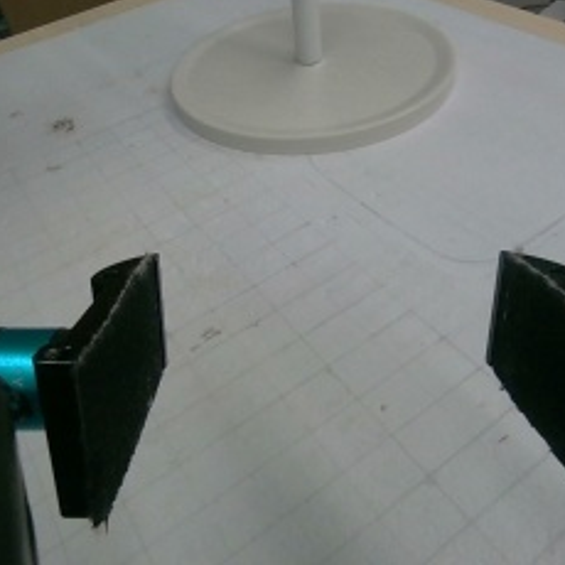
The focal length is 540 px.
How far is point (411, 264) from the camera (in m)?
0.259
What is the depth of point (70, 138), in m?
0.380
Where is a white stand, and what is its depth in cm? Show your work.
Pixel: (310, 74)
Edges: (180, 65), (453, 65)
Apparent size = 453 - 180 = 273 px
Actual size ≈ 20.2 cm
Distance = focal length * actual size / apparent size = 540 * 20.2 / 273 = 40.0 cm
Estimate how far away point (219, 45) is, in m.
0.433
